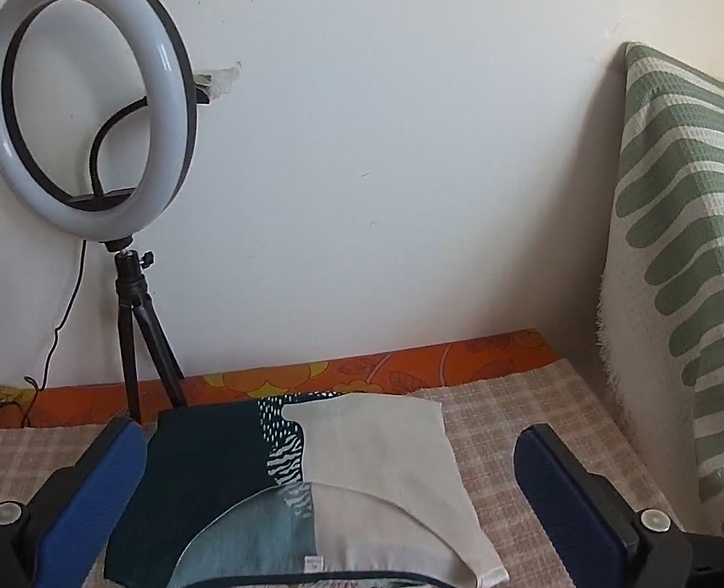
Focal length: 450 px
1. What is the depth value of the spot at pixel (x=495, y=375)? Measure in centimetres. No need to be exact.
It's roughly 54 cm from the lens.
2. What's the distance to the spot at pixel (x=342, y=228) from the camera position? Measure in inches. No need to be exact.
Approximately 19 in.
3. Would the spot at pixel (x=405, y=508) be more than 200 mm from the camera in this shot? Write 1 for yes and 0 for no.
1
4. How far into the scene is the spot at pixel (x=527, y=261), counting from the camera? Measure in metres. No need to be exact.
The depth is 0.56 m.
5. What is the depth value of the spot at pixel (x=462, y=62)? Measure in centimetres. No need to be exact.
The depth is 41 cm.
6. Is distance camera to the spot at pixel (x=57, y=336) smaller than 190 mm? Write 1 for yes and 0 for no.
0
